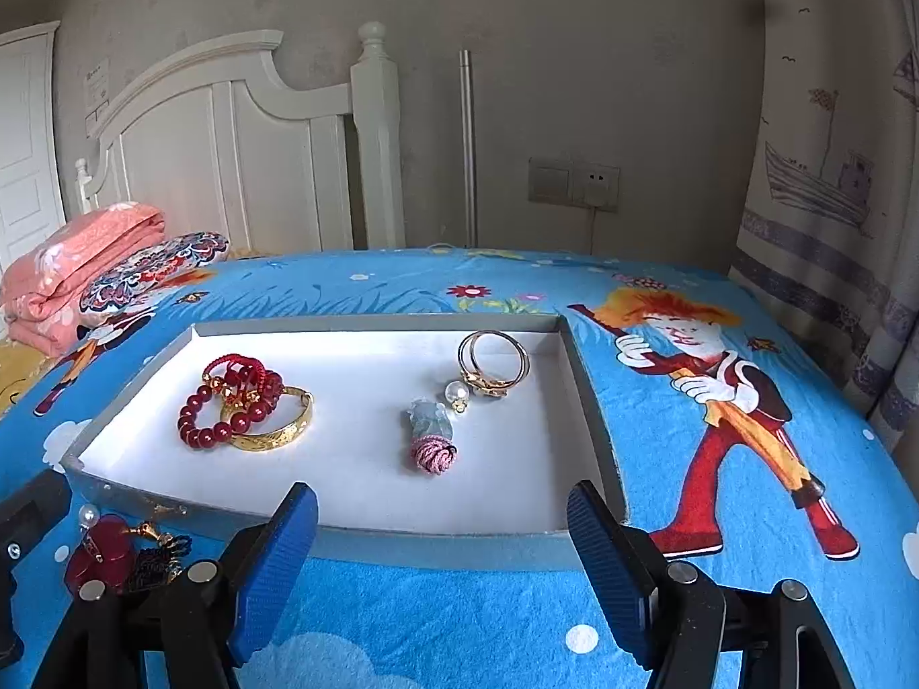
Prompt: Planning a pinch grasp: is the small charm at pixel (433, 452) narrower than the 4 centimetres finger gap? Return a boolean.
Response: true

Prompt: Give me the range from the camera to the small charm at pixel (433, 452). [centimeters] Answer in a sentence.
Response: Seen from the camera, the small charm at pixel (433, 452) lies at a depth of 18.9 centimetres.

